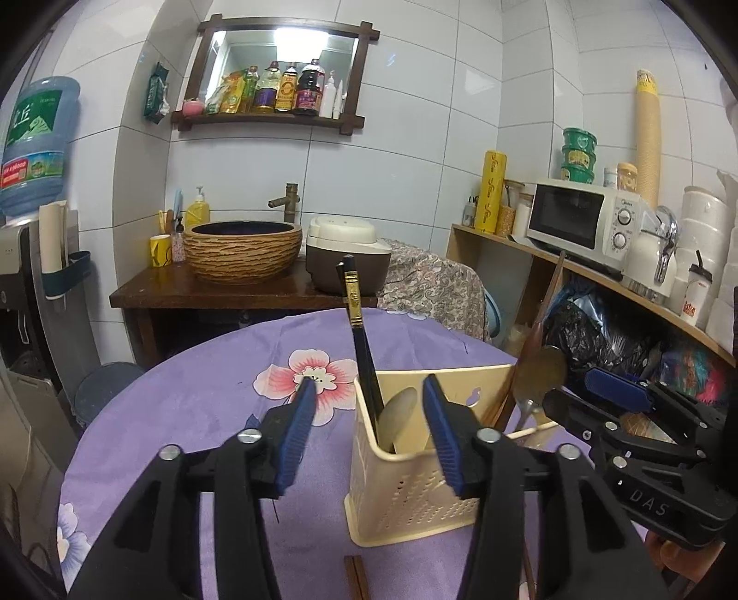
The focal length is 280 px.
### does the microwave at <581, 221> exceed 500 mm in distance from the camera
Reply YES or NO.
YES

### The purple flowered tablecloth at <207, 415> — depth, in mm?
287 mm

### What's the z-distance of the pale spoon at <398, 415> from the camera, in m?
0.147 m

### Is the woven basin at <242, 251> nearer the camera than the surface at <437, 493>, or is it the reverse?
the surface at <437, 493>

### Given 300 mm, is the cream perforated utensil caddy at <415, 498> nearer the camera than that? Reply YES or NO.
YES

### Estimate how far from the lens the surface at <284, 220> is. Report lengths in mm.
976 mm

